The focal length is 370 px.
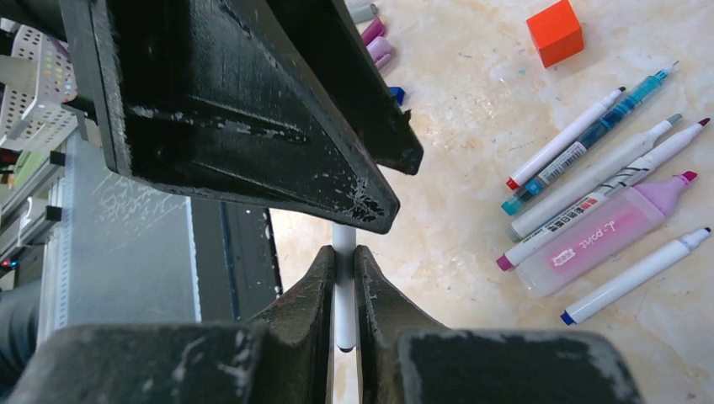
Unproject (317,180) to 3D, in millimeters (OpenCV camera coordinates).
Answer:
(-12, -7, 110)

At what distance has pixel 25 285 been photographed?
0.727 meters

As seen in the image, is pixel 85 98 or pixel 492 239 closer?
pixel 85 98

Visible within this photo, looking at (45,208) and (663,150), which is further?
(45,208)

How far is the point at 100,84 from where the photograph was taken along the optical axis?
0.313 ft

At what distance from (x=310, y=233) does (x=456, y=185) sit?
0.469 feet

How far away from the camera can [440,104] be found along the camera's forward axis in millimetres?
286

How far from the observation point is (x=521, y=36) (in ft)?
0.851

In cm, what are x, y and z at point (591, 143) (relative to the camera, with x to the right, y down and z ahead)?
(14.1, -3.7, 21.8)

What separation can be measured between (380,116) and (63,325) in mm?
705

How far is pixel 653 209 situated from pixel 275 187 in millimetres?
197

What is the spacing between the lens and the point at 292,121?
0.102m

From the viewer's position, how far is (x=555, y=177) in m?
0.227

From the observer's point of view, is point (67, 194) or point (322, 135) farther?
point (67, 194)

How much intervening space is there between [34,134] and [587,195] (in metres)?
0.905

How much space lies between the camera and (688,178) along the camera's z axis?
18.8cm

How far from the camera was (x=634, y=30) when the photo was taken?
22.1 cm
